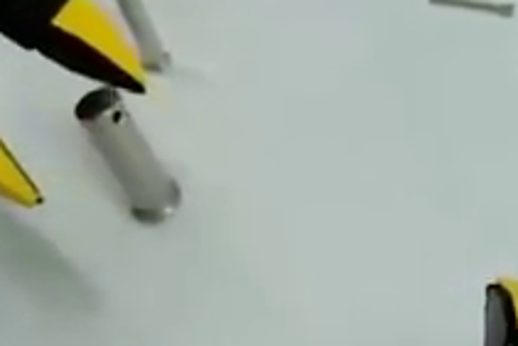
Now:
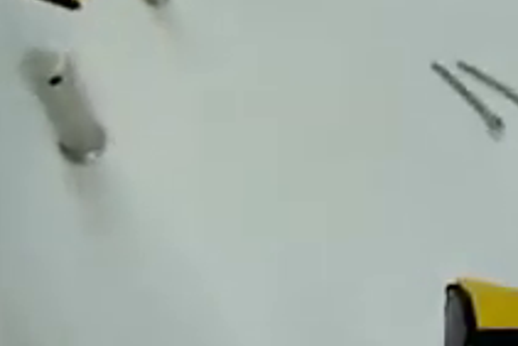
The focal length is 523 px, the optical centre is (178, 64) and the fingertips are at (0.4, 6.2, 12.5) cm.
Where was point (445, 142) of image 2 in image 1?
[463, 50]
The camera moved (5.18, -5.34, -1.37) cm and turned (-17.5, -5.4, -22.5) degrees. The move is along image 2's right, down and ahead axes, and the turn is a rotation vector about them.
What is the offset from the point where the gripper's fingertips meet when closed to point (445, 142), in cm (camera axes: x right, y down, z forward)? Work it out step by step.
In image 1: (463, 50)
Lens distortion: too large to triangulate
Depth ≈ 23.2 cm
Right of the camera ≈ 13.1 cm
Down from the camera ≈ 3.9 cm
Offset = (right, down, depth) - fingertips = (13.1, 3.9, 23.2) - (0.4, 6.2, 12.5) = (12.7, -2.3, 10.7) cm
If I closed now, would that point be between the fingertips? no
